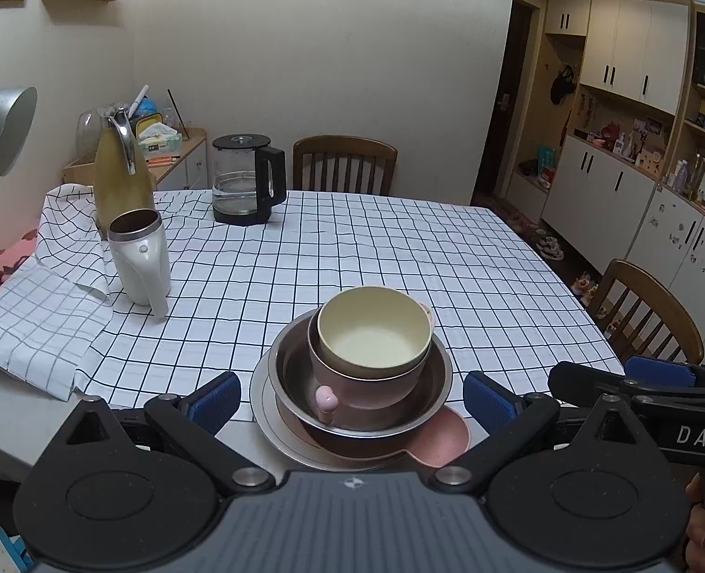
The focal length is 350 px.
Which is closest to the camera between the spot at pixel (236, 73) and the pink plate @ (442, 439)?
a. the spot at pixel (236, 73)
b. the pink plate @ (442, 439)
b. the pink plate @ (442, 439)
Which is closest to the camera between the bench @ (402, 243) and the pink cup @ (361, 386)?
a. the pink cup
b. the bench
a. the pink cup
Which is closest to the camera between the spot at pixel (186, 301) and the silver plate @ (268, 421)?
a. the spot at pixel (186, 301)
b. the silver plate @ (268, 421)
b. the silver plate @ (268, 421)
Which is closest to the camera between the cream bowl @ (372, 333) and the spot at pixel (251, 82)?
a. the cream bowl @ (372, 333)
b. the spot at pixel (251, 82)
a. the cream bowl @ (372, 333)
